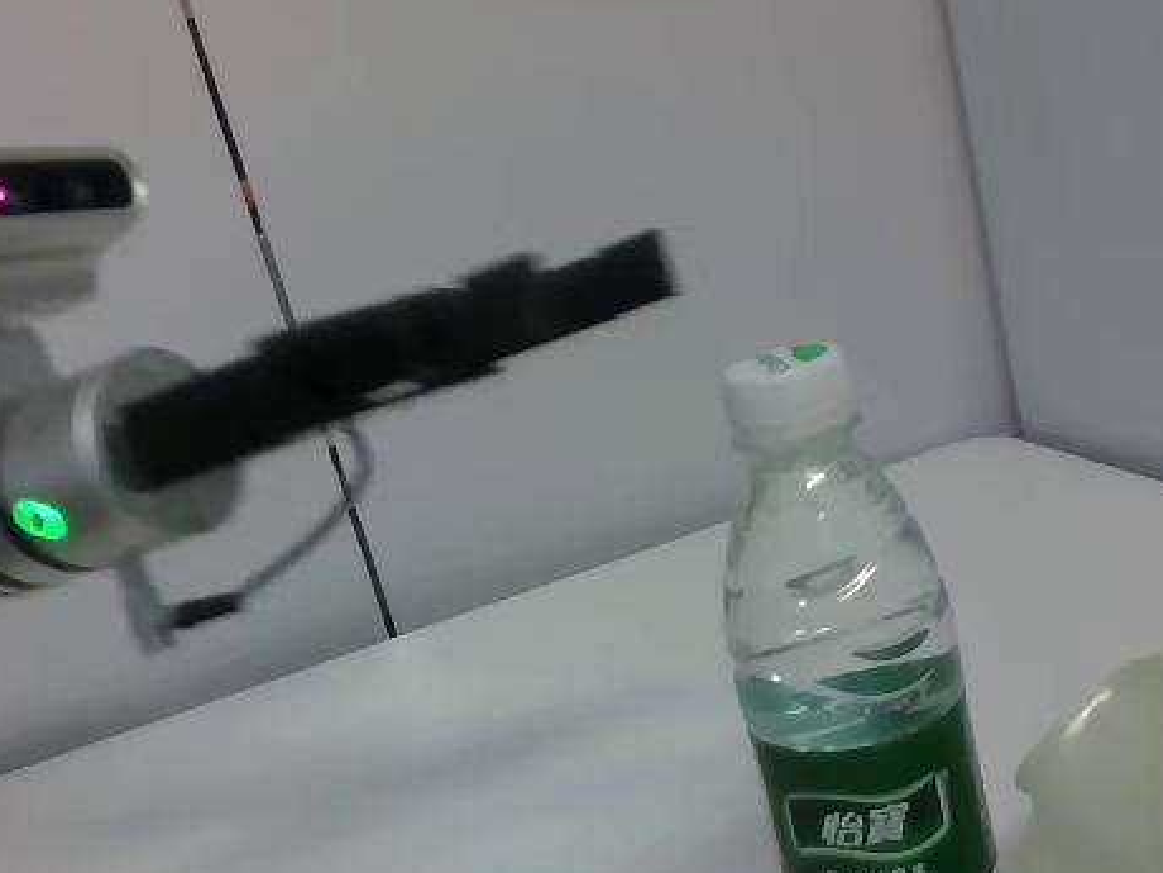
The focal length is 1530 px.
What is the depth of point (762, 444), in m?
0.383
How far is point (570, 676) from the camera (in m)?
0.699
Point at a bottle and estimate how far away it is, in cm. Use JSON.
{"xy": [843, 638], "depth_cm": 38.8}
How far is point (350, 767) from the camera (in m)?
0.667
